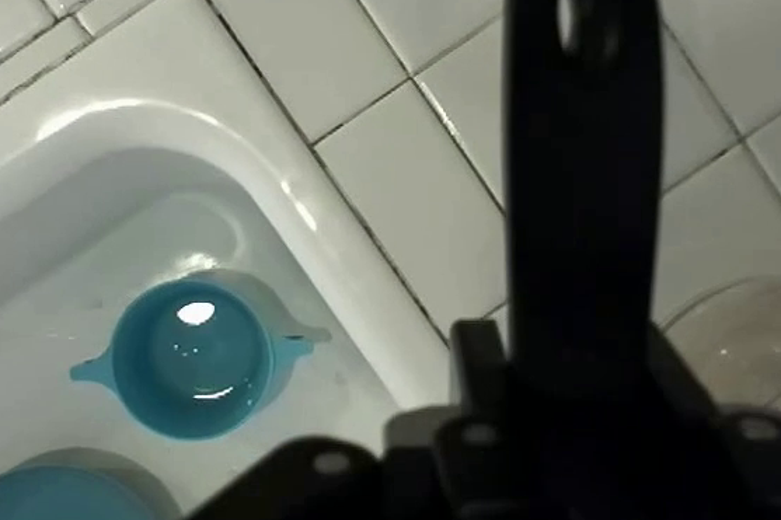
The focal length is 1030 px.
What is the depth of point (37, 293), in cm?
65.4
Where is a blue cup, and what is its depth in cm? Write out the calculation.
Pixel: (194, 367)
Edges: (122, 314), (261, 404)
Span in pixels = sqrt((261 - 122)^2 + (404 - 314)^2) = 166 px
Physical span ≈ 10.0 cm
Depth = focal length * physical span / span in pixels = 1030 * 10.0 / 166 = 62.0 cm
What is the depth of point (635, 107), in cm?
13.1
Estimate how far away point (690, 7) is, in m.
0.480
